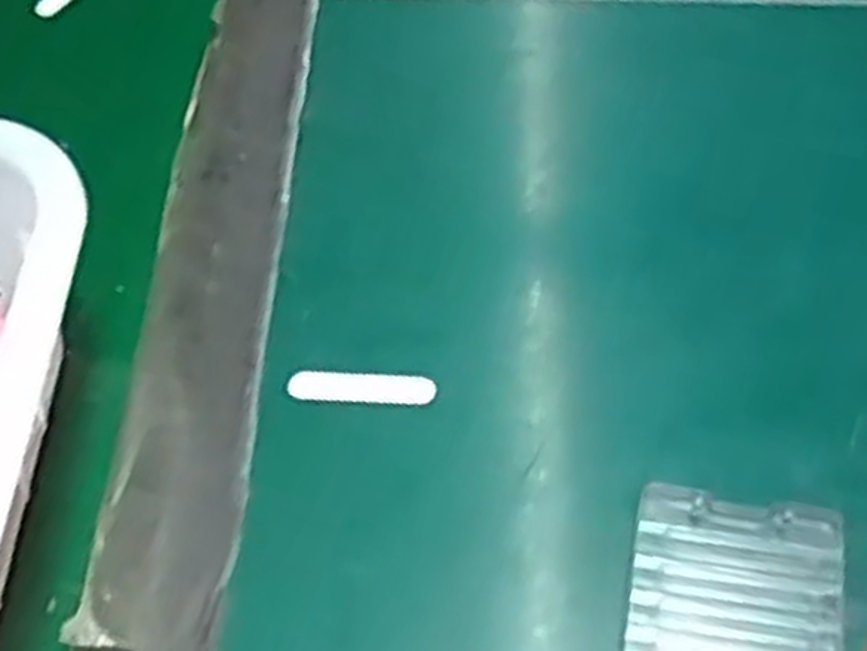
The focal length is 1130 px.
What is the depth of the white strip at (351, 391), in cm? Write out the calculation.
Opposite edges: (285, 385), (437, 392)
Real size: about 5.5 cm
Size in the image = sqrt((437 - 285)^2 + (392 - 385)^2) = 152 px
Depth = focal length * real size / size in the image = 1130 * 5.5 / 152 = 40.9 cm
